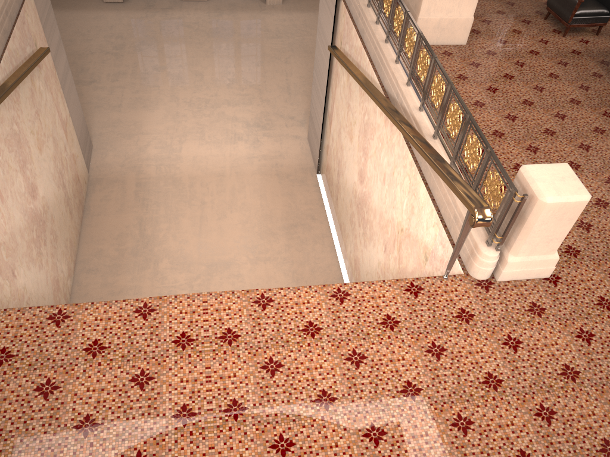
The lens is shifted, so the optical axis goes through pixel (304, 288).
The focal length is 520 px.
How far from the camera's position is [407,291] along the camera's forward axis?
12.9 feet

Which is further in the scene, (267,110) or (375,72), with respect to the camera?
(267,110)

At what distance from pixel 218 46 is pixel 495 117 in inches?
333

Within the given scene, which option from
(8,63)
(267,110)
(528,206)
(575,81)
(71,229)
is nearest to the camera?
(528,206)

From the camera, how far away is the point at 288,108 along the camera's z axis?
418 inches

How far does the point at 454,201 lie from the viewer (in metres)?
4.26

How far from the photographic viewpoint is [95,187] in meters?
8.75

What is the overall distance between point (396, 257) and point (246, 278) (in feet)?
9.23

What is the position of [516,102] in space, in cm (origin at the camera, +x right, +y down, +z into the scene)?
(230, -203, 571)

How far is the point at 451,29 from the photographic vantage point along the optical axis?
6.29 metres

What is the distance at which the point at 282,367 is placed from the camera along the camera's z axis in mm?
3448

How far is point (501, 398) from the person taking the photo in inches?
135

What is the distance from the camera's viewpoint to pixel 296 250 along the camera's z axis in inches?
322

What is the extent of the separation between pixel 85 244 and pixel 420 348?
607 centimetres

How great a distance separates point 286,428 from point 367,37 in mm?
4906

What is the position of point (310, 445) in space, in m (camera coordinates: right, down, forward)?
(0.03, 0.94, 3.13)

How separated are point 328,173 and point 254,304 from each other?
17.8 ft

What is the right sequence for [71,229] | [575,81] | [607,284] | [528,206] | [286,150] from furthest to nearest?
[286,150] → [71,229] → [575,81] → [607,284] → [528,206]

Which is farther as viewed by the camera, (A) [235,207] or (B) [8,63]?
(A) [235,207]

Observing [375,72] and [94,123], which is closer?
[375,72]

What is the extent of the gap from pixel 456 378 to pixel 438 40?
4.67m

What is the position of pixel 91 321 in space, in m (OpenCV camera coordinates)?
(-1.45, 0.22, 3.57)

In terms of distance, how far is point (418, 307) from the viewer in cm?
384
